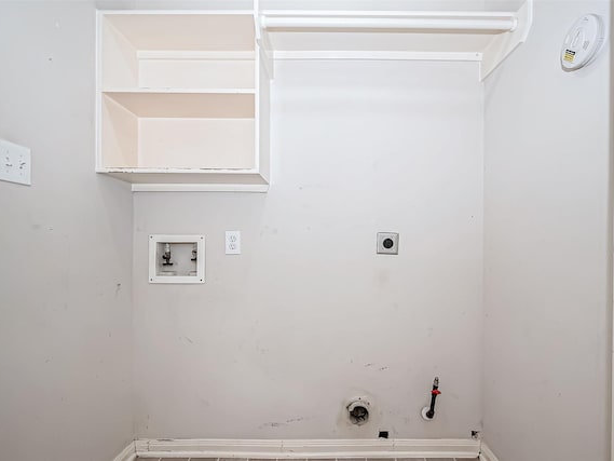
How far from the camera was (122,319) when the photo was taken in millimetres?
1657

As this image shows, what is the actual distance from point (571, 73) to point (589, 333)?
798mm

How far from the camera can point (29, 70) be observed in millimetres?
1098

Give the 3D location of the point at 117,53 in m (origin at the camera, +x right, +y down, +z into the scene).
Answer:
(-0.80, -0.75, 1.50)

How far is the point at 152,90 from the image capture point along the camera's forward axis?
55.4 inches

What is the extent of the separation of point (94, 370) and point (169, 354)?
357 mm

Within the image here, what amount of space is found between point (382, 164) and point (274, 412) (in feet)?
4.41

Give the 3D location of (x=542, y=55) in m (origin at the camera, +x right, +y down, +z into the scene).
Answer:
(0.84, -0.62, 1.20)

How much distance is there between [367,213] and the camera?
5.52 feet

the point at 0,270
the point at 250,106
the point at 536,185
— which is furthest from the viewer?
the point at 250,106

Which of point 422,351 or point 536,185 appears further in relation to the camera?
point 422,351

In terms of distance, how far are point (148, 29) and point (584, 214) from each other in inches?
69.9

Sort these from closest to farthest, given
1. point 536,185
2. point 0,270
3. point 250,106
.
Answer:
point 0,270 → point 536,185 → point 250,106

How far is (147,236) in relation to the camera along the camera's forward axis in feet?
5.68

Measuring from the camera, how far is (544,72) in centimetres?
119

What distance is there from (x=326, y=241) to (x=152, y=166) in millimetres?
922

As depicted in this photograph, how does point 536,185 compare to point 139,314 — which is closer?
point 536,185

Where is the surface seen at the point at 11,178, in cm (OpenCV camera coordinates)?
(-86, -15, 104)

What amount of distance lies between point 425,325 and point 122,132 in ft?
5.50

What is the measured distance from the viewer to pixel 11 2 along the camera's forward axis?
3.38ft

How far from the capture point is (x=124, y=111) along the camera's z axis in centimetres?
159

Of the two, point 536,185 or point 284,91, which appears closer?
point 536,185

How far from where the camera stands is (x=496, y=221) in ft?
5.03
